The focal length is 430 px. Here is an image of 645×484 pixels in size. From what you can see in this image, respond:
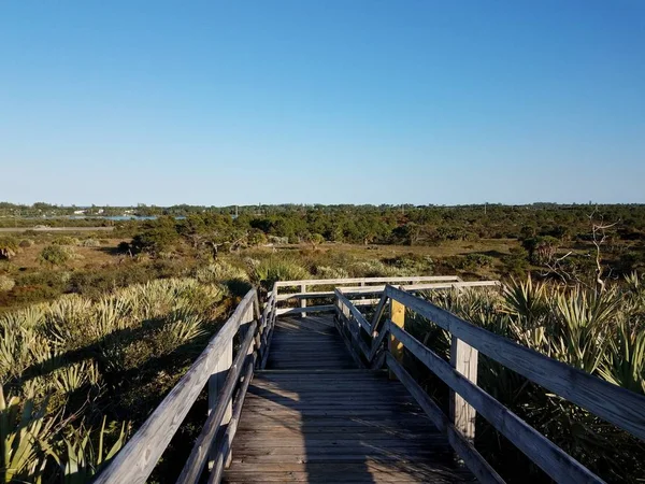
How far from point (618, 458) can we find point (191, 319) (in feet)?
19.6

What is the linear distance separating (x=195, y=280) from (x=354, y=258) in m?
15.0

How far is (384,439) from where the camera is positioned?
371cm

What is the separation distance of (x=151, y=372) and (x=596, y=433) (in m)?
5.54

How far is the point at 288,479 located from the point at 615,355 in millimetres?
2691

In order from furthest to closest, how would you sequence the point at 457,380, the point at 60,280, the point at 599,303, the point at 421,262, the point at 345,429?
the point at 421,262
the point at 60,280
the point at 599,303
the point at 345,429
the point at 457,380

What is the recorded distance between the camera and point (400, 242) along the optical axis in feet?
169

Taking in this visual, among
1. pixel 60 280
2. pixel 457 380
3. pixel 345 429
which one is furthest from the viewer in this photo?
pixel 60 280

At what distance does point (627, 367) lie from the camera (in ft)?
10.0

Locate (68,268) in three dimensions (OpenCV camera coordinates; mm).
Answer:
(-17355, 1798, 29156)

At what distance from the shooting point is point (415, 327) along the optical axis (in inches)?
248

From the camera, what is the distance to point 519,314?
225 inches

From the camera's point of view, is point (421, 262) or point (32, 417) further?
point (421, 262)

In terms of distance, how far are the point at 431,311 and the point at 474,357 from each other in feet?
2.46

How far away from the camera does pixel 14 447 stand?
2.80 meters

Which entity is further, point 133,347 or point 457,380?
point 133,347

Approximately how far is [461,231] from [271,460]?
55.4 m

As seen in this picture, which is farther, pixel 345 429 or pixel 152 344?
pixel 152 344

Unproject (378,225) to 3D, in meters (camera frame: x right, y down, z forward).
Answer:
(7.83, -2.31, 59.28)

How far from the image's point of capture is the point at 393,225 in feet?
213

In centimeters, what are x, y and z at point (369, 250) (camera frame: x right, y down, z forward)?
(463, 80, 4228)

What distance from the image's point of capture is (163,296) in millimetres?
9281

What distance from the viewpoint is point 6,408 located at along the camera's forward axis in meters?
2.95
